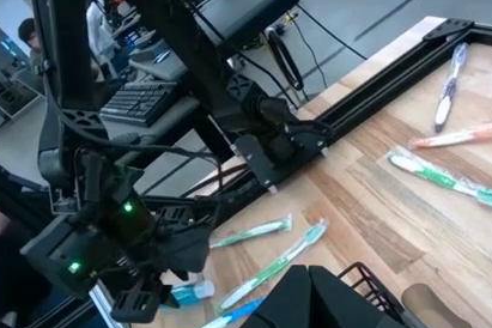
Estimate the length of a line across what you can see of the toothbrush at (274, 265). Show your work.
True span: about 18.7 cm
Edge pixels: (219, 311), (326, 224)
Span in pixels = sqrt((326 - 219)^2 + (311 - 224)^2) = 138 px
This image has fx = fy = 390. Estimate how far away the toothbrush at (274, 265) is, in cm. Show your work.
Distance from the camera = focal length * true span / span in pixels = 390 * 18.7 / 138 = 52.8 cm
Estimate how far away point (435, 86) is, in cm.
61.8
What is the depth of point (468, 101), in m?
0.56
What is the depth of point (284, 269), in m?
0.52
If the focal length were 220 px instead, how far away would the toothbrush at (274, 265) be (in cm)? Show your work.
Distance from the camera = focal length * true span / span in pixels = 220 * 18.7 / 138 = 29.8 cm
